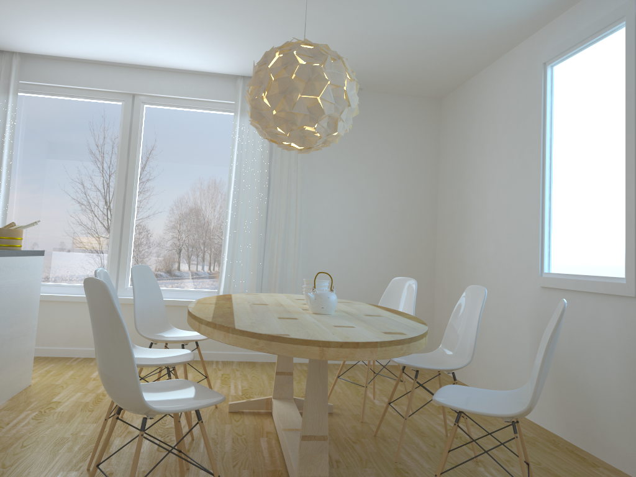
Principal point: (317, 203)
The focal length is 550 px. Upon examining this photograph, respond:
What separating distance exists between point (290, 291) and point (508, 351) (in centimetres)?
204

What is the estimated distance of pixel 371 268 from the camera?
543cm

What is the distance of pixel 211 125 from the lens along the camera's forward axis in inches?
212

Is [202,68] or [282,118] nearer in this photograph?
[282,118]

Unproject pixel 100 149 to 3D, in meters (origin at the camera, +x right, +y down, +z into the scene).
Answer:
(-2.05, -0.51, 5.20)

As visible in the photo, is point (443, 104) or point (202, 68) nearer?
point (202, 68)

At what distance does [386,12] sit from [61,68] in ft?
10.4

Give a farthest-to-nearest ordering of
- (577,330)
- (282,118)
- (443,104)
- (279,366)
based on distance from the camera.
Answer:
(443,104) > (279,366) > (577,330) > (282,118)

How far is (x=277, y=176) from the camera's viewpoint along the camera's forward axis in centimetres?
529

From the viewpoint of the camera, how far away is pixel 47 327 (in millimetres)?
4903

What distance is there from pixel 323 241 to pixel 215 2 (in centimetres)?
250

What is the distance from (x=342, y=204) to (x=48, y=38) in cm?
298

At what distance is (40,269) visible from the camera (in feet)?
12.9

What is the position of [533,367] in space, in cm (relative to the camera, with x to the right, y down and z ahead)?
(93, 70, 236)

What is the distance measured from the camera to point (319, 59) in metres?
2.85

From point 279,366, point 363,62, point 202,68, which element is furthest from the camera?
point 202,68

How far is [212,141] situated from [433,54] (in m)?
2.24

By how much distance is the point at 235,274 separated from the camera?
16.7 feet

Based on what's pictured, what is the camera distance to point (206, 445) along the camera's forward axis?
2.00 metres

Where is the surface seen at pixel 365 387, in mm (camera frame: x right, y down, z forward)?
(304, 1178, 3519)

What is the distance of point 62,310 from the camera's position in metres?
4.93

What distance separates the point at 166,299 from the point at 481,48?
3.50 m
